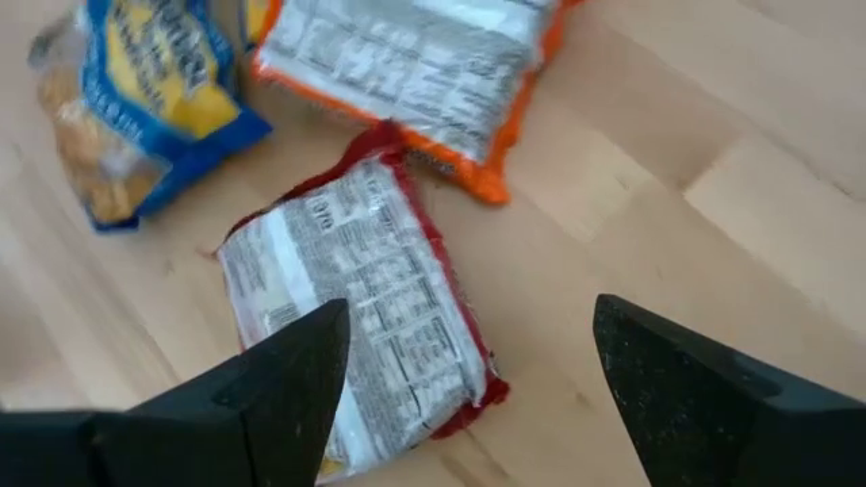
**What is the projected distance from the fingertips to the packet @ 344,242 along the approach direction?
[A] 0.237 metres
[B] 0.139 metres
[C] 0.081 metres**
[C]

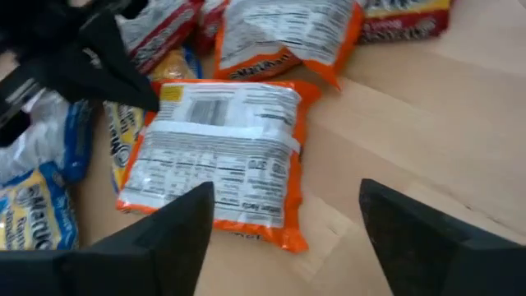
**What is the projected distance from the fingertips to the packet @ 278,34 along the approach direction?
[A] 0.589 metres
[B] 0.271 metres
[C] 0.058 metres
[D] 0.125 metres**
[D]

